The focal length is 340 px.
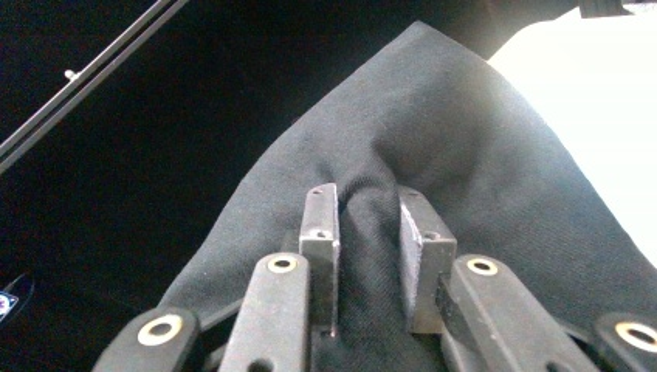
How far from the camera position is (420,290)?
0.245ft

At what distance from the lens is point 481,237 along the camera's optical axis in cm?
12.0

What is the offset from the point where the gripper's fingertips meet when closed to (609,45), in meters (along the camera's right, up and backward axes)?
(0.279, 0.150, -0.230)

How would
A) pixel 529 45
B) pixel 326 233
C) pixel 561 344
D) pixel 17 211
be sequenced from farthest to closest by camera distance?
1. pixel 17 211
2. pixel 529 45
3. pixel 326 233
4. pixel 561 344

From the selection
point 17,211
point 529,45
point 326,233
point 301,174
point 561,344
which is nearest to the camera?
point 561,344

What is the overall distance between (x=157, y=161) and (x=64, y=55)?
11.52 inches

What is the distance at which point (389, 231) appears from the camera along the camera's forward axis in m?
0.092

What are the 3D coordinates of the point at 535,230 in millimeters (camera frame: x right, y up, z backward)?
(71, -15, -114)

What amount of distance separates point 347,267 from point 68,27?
0.876m

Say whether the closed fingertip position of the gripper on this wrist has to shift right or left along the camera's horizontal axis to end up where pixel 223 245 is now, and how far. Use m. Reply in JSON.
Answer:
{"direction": "left", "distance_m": 0.042}

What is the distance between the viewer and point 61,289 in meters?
0.932

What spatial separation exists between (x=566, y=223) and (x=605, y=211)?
12 mm

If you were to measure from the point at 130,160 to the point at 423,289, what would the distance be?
928 millimetres

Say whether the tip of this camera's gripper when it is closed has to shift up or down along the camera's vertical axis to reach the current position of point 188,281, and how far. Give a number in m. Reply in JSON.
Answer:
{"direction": "down", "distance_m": 0.020}

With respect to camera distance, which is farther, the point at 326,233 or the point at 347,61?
the point at 347,61

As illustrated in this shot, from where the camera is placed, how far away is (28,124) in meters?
0.709

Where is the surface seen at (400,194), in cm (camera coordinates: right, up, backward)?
(2.1, -0.3, -9.7)

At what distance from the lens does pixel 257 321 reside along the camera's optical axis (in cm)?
5.5

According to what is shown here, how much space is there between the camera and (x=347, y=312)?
83mm

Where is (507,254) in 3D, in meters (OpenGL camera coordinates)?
(0.061, -0.024, -0.115)

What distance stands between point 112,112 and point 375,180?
0.859m

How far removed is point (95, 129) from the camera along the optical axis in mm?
776

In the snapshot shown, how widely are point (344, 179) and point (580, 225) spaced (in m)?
0.078

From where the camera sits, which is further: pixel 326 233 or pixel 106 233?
pixel 106 233

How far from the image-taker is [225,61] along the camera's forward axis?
2.694ft

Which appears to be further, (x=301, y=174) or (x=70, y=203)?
(x=70, y=203)

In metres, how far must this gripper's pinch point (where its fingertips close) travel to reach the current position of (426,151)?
0.041
